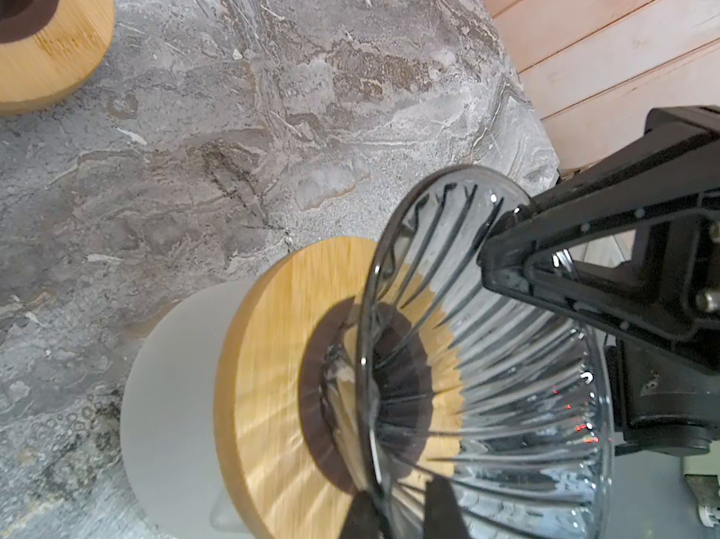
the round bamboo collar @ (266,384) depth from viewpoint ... 13.4 centimeters
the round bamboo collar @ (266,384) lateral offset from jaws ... left 3.5 centimeters
